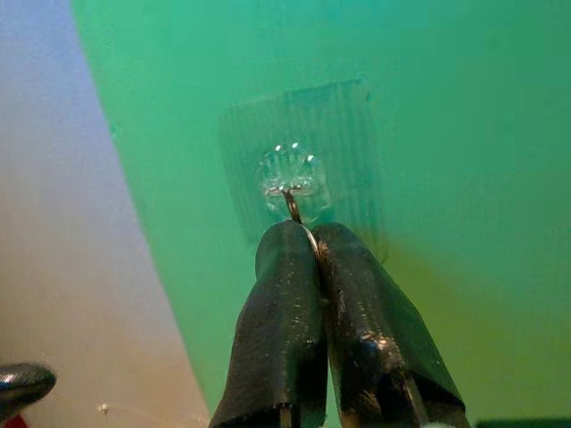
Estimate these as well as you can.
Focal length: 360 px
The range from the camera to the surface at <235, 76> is 4.1 in.
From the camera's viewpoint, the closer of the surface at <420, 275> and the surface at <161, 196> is the surface at <420, 275>.
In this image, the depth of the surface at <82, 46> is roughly 5.6 in.
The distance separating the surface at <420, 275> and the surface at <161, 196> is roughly 4.1 in.
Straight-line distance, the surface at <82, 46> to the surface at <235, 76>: 3.1 in.
